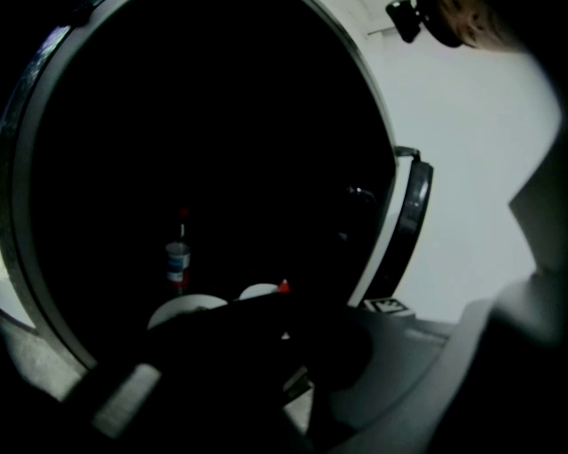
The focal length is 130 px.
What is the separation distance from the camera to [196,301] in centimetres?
19.3

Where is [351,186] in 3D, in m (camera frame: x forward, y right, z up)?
(0.203, 0.107, 0.066)

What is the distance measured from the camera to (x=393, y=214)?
19.8 cm

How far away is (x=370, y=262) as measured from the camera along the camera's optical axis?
0.21 meters

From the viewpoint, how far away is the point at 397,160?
0.581 feet

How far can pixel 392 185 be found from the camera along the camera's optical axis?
19.3 cm

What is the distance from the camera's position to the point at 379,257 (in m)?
0.21

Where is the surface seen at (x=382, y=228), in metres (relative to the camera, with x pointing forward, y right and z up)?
(0.207, 0.172, -0.004)

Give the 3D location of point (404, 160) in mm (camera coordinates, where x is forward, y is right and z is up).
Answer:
(184, 219, 123)

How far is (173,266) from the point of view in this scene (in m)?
0.23

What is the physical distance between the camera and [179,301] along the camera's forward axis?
0.574 ft

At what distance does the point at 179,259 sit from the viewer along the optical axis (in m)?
0.24
